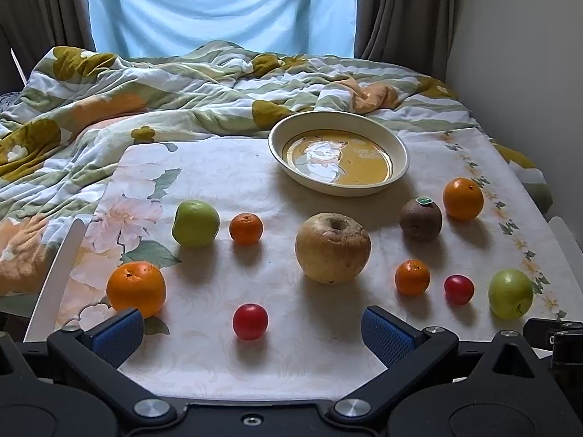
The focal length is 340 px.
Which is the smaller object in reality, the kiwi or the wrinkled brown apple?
The kiwi
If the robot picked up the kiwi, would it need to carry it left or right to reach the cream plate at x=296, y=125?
Left
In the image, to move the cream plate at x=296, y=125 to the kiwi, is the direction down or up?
Down
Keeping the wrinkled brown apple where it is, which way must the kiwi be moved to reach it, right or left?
Left
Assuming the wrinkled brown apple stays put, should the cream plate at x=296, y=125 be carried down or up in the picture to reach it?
Down
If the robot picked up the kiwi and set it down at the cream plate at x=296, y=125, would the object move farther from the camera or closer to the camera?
Farther
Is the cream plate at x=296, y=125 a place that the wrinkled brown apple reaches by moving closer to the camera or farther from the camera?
Farther
